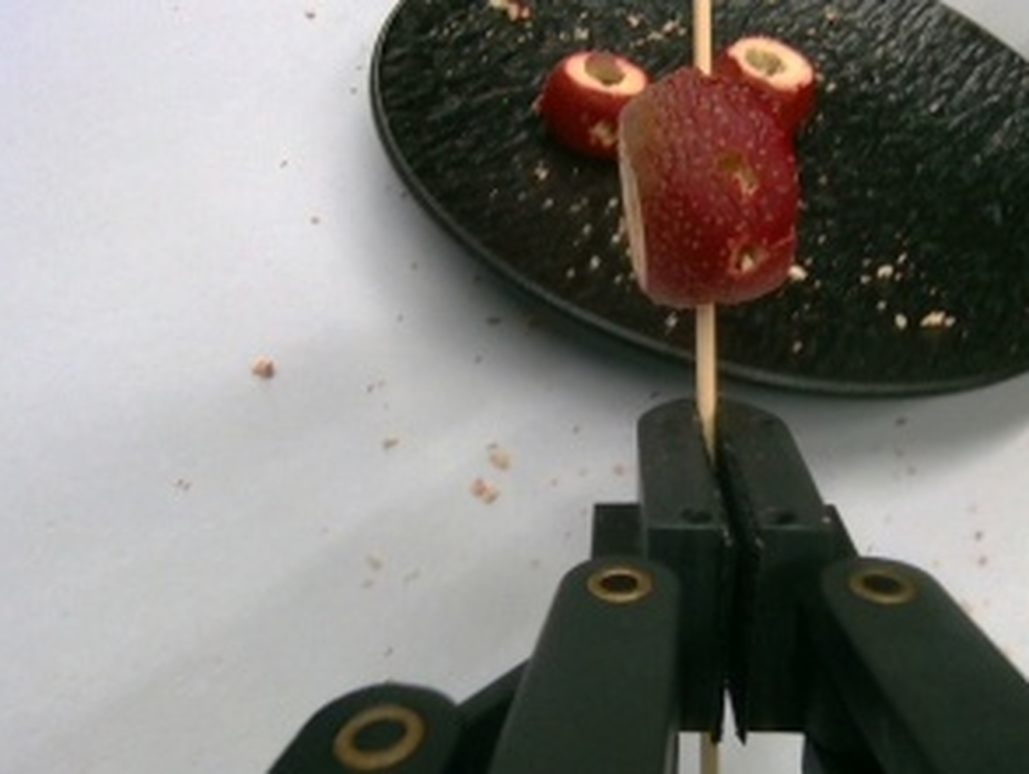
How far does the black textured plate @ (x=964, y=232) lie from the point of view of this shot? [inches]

about 8.2 inches

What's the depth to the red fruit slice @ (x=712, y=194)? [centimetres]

about 8.0 centimetres

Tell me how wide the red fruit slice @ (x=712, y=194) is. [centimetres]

about 1.9 centimetres

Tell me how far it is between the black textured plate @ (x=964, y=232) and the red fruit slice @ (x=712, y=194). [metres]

about 0.154 metres

